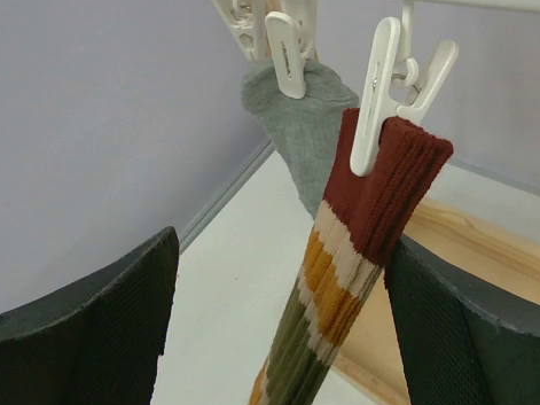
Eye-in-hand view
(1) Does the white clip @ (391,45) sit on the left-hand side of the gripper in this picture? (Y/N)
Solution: N
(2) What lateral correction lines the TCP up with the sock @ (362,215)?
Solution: 2.6 cm right
